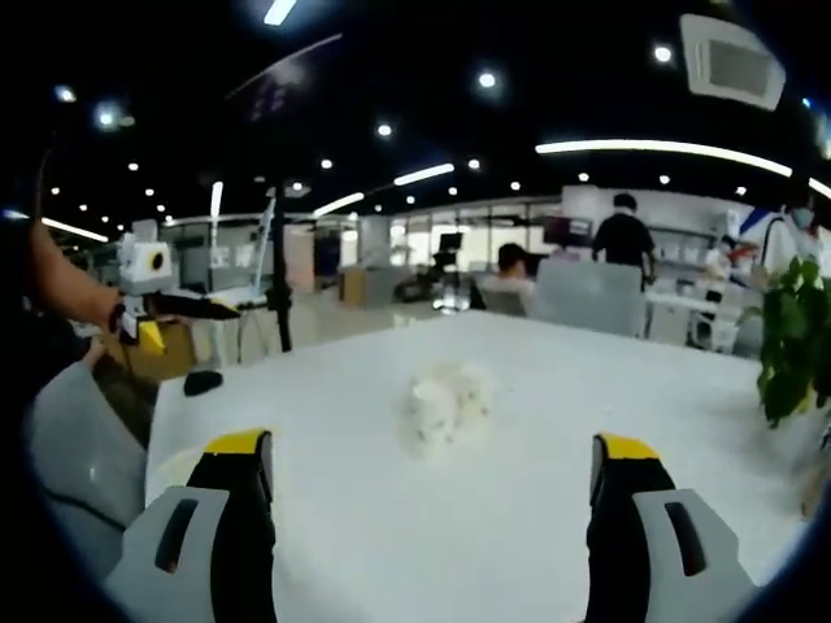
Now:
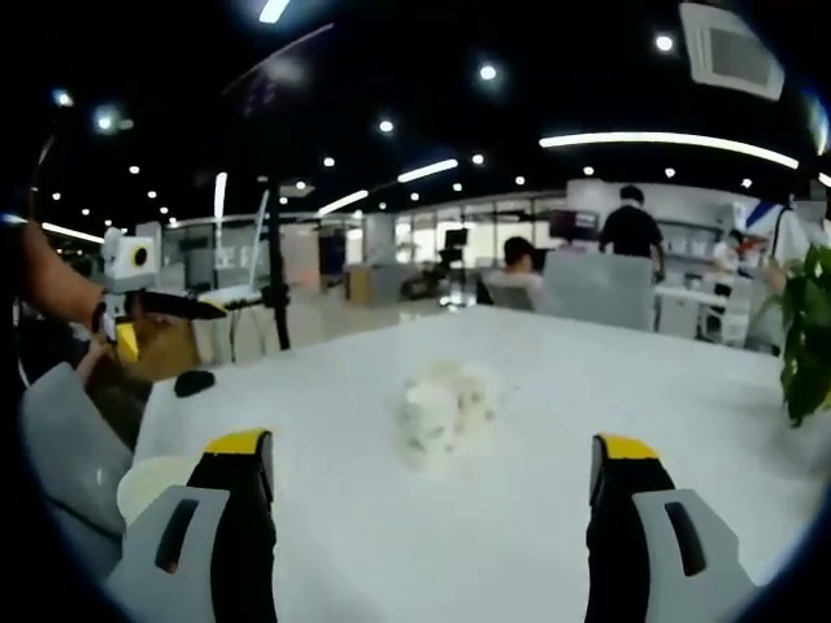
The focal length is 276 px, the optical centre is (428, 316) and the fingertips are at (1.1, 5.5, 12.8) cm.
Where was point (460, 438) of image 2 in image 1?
[458, 434]
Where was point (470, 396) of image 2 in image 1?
[467, 395]
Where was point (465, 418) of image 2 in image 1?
[463, 415]
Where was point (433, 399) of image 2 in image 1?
[433, 396]
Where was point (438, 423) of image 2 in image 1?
[438, 419]
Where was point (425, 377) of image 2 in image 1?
[427, 376]
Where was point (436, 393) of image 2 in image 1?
[437, 392]
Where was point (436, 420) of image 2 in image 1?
[437, 415]
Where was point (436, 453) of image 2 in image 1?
[436, 450]
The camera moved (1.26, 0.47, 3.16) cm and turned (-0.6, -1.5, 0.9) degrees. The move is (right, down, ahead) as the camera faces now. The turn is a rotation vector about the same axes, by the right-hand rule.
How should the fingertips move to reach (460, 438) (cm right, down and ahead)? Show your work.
Match in image 1: (458, 434)
Lens distortion: small
With the camera's turn undone = (458, 434) rotated by (0.6, 1.5, -0.9) degrees = (467, 430)
Disparity in y = 430 − 438 = -8 px, too small to triangulate
Depth by eye ≈ 29.2 cm
Right of the camera ≈ 3.6 cm
Down from the camera ≈ 13.9 cm
Offset = (right, down, depth) − fingertips = (3.6, 13.9, 29.2) − (1.1, 5.5, 12.8) = (2.5, 8.4, 16.4) cm
If I closed now, would that point be between the fingertips? no
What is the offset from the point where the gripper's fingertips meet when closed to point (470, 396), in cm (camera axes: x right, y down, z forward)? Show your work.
Match in image 1: (467, 395)
Lens distortion: small
With the camera's turn undone = (467, 395) rotated by (0.6, 1.5, -0.9) degrees = (475, 392)
Disparity in x = 475 − 470 = 5 px, too small to triangulate
Depth by eye ≈ 29.6 cm
Right of the camera ≈ 4.7 cm
Down from the camera ≈ 9.0 cm
Offset = (right, down, depth) − fingertips = (4.7, 9.0, 29.6) − (1.1, 5.5, 12.8) = (3.6, 3.5, 16.8) cm
If I closed now, would that point be between the fingertips? no
